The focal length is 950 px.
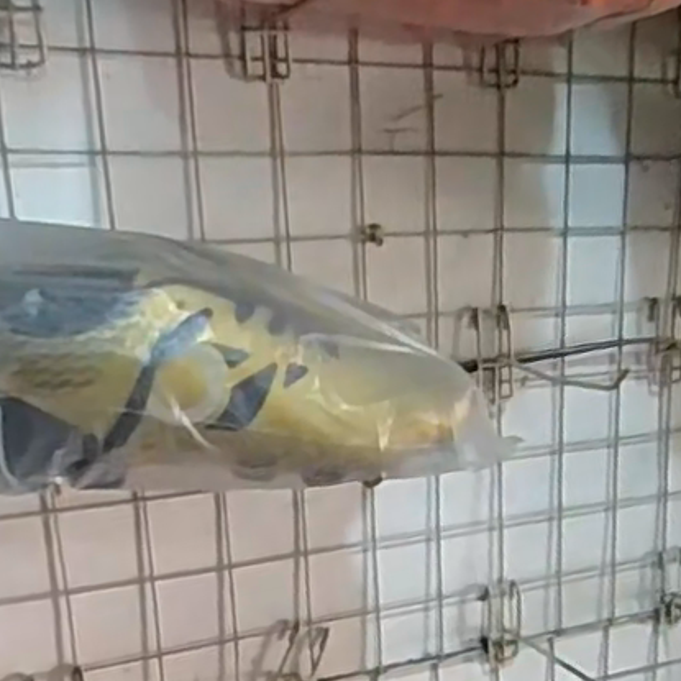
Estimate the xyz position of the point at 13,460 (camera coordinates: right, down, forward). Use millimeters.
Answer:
(-136, 52, 425)

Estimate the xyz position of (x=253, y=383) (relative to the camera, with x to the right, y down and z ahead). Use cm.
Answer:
(-3.8, 2.0, 43.6)

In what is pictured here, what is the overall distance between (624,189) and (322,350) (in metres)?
0.324

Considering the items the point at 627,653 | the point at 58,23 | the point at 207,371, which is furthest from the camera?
the point at 627,653

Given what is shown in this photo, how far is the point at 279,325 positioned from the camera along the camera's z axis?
0.449 m

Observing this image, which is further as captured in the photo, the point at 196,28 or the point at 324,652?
the point at 324,652

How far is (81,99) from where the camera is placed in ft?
1.864

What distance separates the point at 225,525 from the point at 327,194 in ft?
0.726

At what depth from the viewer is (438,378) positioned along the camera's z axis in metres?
0.470

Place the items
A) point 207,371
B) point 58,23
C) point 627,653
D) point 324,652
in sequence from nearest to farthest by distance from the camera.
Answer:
point 207,371, point 58,23, point 324,652, point 627,653

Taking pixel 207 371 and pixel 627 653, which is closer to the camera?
pixel 207 371

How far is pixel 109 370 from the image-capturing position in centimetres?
42.2

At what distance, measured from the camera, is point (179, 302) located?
43.3 centimetres

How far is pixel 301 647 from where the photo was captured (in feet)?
2.144

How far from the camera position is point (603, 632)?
2.397ft

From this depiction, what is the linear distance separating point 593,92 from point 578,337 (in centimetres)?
16.7

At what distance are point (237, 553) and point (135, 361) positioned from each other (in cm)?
24.7

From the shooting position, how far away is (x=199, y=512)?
0.620 meters

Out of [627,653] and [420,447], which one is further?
[627,653]

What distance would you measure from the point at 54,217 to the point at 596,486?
0.416 meters

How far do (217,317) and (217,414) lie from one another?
43mm

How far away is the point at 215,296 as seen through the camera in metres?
0.443

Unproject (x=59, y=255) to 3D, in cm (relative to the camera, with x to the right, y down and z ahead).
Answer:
(-12.4, -3.6, 46.0)
